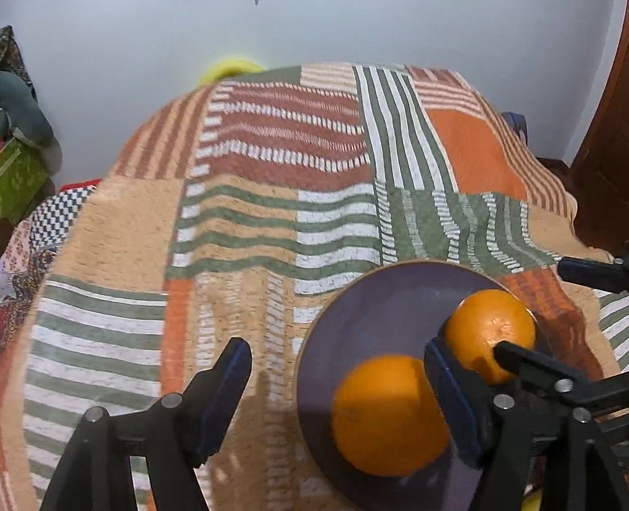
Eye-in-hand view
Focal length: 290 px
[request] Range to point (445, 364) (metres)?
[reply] Roughly 0.086 m
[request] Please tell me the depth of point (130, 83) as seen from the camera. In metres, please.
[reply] Roughly 0.816 m
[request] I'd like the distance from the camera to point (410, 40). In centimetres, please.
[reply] Roughly 89.1 cm
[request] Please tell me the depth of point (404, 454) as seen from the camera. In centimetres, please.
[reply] Roughly 11.7 cm
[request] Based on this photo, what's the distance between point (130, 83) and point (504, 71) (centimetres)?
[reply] Roughly 164.5 cm
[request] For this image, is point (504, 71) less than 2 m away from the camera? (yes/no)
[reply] Yes
